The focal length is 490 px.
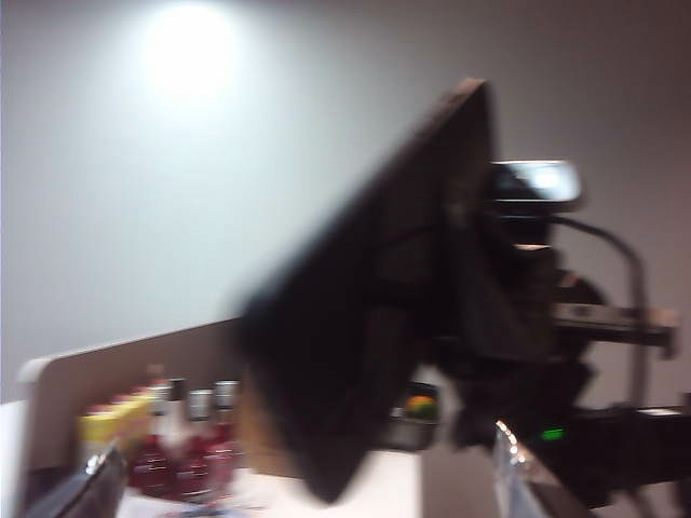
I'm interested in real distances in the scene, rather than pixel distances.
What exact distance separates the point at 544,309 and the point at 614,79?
65.34 inches

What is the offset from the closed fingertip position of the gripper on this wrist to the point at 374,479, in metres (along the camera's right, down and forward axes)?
(0.059, 0.532, 1.181)

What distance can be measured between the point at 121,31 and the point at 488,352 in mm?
2148

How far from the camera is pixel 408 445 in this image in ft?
4.89

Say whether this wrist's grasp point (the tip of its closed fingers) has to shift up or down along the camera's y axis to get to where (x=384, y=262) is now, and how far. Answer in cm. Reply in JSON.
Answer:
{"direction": "up", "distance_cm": 3.7}

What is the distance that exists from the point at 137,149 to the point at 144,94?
0.696 feet

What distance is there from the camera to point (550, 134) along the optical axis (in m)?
1.63

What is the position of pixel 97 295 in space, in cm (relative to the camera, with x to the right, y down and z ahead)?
(-105.9, 14.5, 203.1)

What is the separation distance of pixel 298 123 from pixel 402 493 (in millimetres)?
1271

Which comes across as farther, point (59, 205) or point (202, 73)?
point (59, 205)

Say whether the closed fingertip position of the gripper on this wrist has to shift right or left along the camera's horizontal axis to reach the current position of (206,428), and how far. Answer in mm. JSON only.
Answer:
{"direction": "left", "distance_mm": 291}

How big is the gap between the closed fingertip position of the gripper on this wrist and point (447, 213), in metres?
0.14

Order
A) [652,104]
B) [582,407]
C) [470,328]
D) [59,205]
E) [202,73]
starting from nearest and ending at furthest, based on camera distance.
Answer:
[470,328] → [582,407] → [652,104] → [202,73] → [59,205]

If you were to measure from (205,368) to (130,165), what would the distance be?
92.7 centimetres

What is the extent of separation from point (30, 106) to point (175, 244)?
2.713 feet

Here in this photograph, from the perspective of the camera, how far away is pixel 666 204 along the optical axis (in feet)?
5.20

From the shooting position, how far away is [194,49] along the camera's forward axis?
6.083 ft

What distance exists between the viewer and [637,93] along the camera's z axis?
157.4 centimetres

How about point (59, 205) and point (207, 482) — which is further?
point (59, 205)

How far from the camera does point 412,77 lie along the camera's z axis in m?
1.71

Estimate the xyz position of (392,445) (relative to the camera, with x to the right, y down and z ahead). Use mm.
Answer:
(115, 566, 1500)

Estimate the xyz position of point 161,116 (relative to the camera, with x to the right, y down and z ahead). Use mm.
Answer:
(-747, -557, 1904)

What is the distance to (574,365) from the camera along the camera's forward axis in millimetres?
302

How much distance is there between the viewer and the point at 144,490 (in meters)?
0.94

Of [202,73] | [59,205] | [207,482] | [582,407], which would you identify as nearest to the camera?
[582,407]

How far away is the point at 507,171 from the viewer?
0.940 ft

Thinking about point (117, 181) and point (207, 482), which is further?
point (117, 181)
